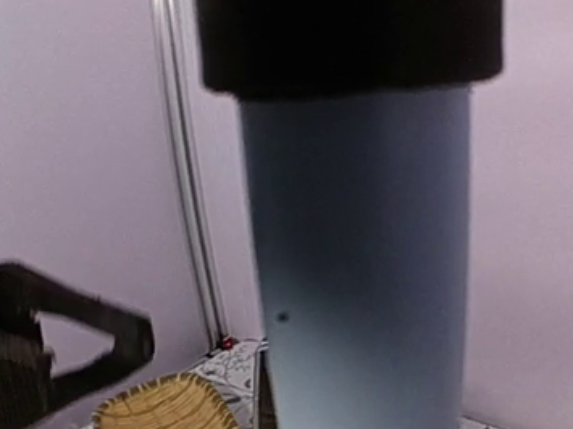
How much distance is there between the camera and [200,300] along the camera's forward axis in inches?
36.20

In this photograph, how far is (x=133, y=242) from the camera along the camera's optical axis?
824mm

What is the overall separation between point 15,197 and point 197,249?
315mm

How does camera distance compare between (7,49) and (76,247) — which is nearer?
(7,49)

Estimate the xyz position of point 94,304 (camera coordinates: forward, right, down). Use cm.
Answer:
(18.6, -6.9, 3.0)

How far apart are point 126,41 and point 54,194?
0.245 m

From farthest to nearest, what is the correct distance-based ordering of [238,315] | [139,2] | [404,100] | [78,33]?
1. [238,315]
2. [139,2]
3. [78,33]
4. [404,100]

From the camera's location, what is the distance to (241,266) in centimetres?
85.5

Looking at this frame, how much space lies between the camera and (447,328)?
4.0 centimetres

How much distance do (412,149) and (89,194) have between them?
0.786 m

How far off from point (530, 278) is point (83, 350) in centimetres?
62.6

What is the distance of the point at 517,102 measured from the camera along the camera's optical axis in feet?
1.581

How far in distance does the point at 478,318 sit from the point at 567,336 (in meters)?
0.105

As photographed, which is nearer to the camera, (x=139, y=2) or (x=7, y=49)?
(x=7, y=49)

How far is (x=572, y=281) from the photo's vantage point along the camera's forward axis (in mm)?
480

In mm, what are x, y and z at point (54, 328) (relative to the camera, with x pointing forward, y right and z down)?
(741, -341, 155)

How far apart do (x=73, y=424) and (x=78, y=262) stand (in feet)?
0.766

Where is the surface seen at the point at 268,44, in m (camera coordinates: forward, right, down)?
(0.033, -0.001, -0.011)

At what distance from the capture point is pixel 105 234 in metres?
0.789

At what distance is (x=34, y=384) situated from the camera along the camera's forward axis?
118mm

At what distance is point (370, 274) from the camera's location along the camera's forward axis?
3.7 cm

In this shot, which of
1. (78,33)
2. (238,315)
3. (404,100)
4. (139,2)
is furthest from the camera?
(238,315)

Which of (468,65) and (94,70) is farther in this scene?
(94,70)
